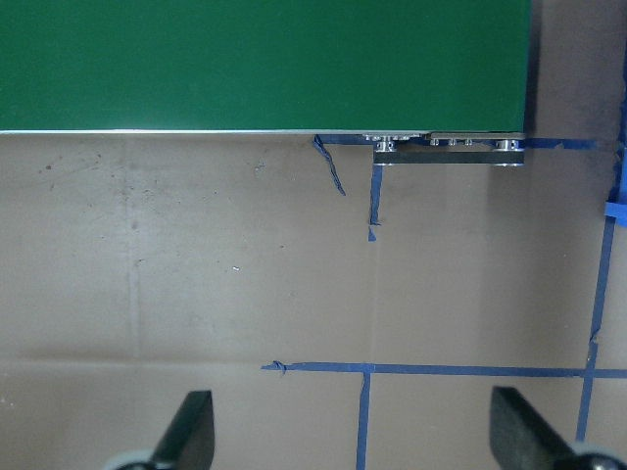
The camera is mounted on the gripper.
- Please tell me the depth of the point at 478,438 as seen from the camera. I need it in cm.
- 50.1 centimetres or so.
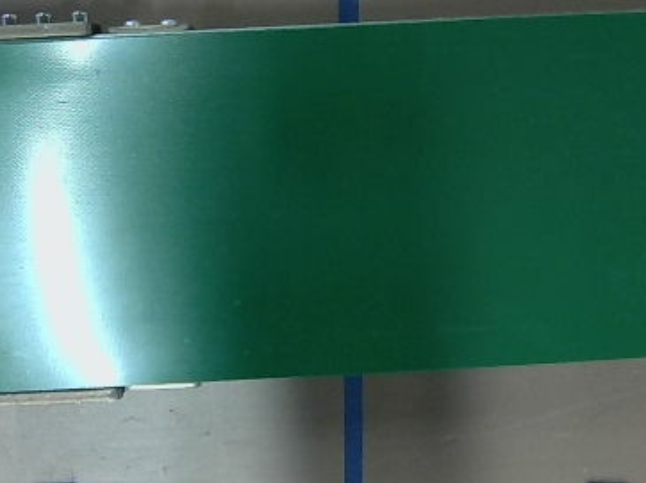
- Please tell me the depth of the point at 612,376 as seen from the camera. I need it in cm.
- 45.5 centimetres or so.
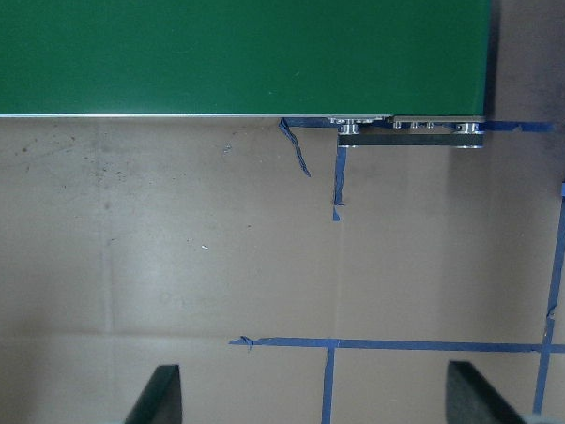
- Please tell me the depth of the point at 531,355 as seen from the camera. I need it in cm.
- 48.6 centimetres or so.
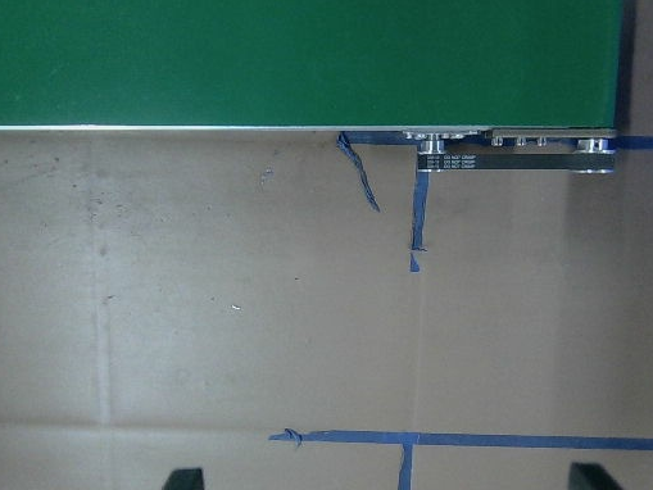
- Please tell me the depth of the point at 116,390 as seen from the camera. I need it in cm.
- 48.6 centimetres or so.
